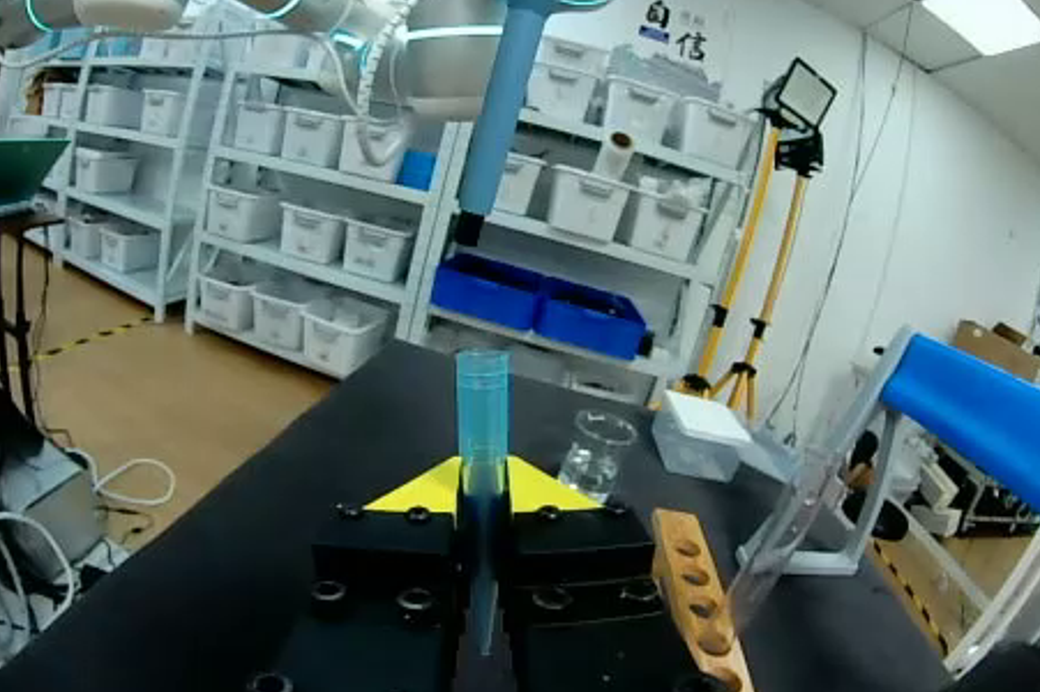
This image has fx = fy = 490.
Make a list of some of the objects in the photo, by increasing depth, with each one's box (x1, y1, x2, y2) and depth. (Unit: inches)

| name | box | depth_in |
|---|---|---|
| glass beaker | [558, 408, 636, 503] | 17.2 |
| white storage bin | [678, 97, 756, 168] | 67.2 |
| white storage bin | [549, 166, 632, 242] | 69.1 |
| white storage bin | [604, 76, 676, 145] | 69.7 |
| blue storage bin | [535, 279, 646, 360] | 71.9 |
| white storage bin | [496, 152, 544, 215] | 73.9 |
| blue storage bin | [431, 254, 547, 330] | 74.2 |
| white storage bin | [339, 120, 406, 182] | 74.7 |
| white storage bin | [281, 108, 344, 168] | 76.4 |
| white storage bin | [302, 298, 390, 376] | 78.1 |
| white storage bin | [233, 99, 286, 155] | 79.2 |
| white storage bin | [254, 279, 325, 351] | 79.4 |
| white storage bin | [205, 189, 281, 242] | 79.5 |
| white storage bin | [279, 203, 348, 263] | 80.3 |
| white storage bin | [344, 217, 415, 281] | 80.4 |
| white storage bin | [83, 83, 143, 129] | 80.7 |
| white storage bin | [74, 145, 138, 194] | 86.1 |
| white storage bin | [99, 221, 159, 272] | 89.3 |

